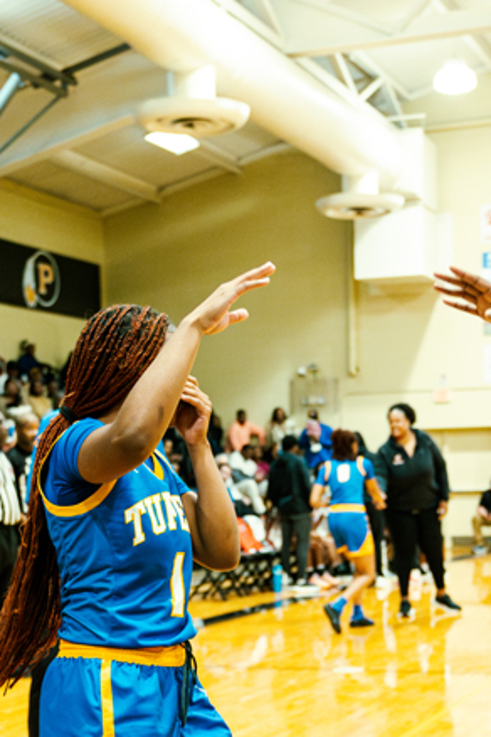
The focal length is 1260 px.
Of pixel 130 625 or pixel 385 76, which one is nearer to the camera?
pixel 130 625

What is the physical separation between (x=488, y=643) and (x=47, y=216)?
13.1m

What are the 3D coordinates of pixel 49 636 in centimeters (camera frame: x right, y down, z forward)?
(-41, 56, 260)

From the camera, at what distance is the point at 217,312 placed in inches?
95.8

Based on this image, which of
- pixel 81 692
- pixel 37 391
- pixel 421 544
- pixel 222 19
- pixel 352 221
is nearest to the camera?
pixel 81 692

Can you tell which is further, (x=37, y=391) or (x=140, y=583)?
(x=37, y=391)

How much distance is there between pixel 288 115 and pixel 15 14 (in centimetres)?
341

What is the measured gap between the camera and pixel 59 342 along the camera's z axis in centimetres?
2040

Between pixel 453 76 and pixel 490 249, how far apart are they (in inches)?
233

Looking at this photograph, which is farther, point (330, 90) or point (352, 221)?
point (352, 221)

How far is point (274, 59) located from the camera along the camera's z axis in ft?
49.6

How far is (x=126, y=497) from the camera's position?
7.89 feet

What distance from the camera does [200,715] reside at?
2501mm

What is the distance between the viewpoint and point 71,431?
240cm

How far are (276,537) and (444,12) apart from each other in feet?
21.6

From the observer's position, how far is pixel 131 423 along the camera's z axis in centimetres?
222

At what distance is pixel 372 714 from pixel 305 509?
7.34 metres

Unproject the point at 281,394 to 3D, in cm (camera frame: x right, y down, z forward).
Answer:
(62, 47, 2202)

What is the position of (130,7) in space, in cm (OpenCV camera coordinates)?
(-104, -321, 1203)

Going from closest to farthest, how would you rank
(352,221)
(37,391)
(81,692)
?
1. (81,692)
2. (37,391)
3. (352,221)

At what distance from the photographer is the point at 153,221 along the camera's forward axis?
2249 cm

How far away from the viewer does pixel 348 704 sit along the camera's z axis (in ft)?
23.8

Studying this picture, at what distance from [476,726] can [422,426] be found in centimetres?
1454
